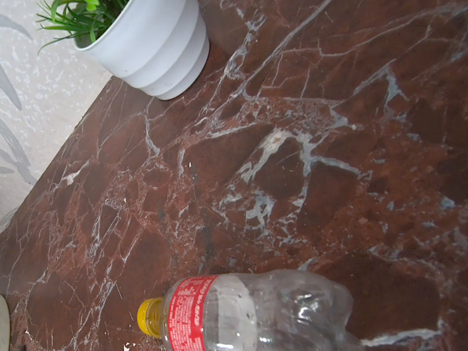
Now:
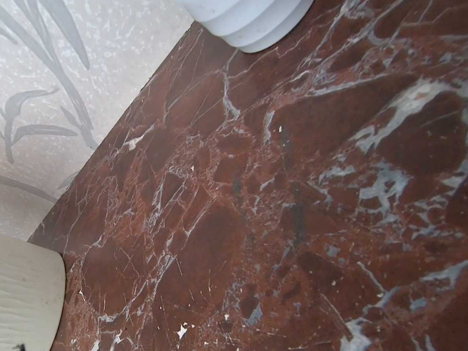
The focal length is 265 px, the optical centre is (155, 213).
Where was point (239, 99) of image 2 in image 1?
[158, 139]
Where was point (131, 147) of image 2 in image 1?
[69, 182]
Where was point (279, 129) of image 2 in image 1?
[189, 164]
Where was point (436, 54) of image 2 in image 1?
[283, 110]
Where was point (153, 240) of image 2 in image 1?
[95, 270]
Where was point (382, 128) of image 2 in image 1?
[255, 164]
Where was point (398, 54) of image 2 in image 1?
[261, 109]
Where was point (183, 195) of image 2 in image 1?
[119, 225]
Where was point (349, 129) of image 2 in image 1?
[235, 164]
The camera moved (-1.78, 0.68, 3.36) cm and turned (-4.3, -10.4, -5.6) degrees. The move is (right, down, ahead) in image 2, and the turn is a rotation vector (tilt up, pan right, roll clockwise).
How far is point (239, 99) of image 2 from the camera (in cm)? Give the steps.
In image 1: (158, 139)
Lens distortion: small, but non-square pixels can throw off triangulation
Estimated depth ~ 28.4 cm
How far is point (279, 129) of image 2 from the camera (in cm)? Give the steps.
In image 1: (189, 164)
Lens distortion: small
With the camera's turn undone = (189, 164) rotated by (4.3, 10.4, 5.6) degrees = (247, 147)
Parallax in x = 247 - 279 = -32 px
Pixels from centre = 247 - 155 = 92 px
Depth = (focal length * move right - pixels from centre * move ahead) / parallax = (265 * (-1.78) - 92 * 3.36) / (-32) = (-471.7 - 309.12) / (-32) = -780.82 / (-32) = 24.4 cm
